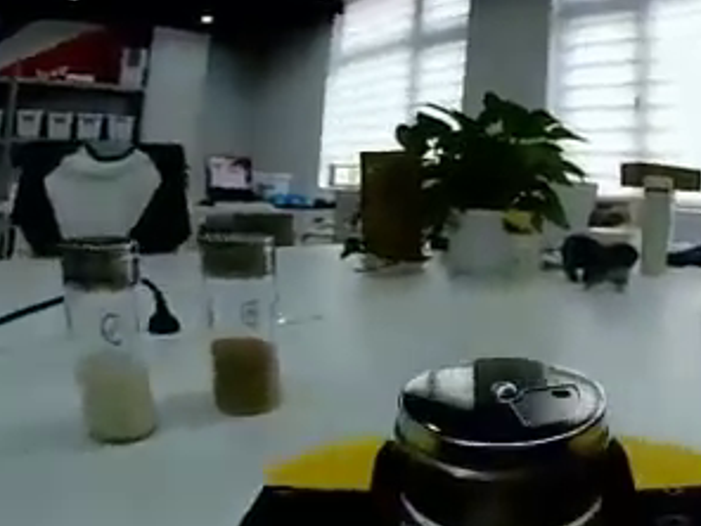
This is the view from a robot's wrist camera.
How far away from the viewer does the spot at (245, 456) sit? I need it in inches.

Looks like 11.5 inches.

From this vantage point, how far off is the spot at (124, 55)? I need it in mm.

It's roughly 4460 millimeters from the lens.

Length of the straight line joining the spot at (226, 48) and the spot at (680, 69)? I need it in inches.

About 183.8 inches apart.

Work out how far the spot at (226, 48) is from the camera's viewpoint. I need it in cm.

I'd estimate 512.5 centimeters.

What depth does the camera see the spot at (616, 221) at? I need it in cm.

Looks like 169.9 centimeters.

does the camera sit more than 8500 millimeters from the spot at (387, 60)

No

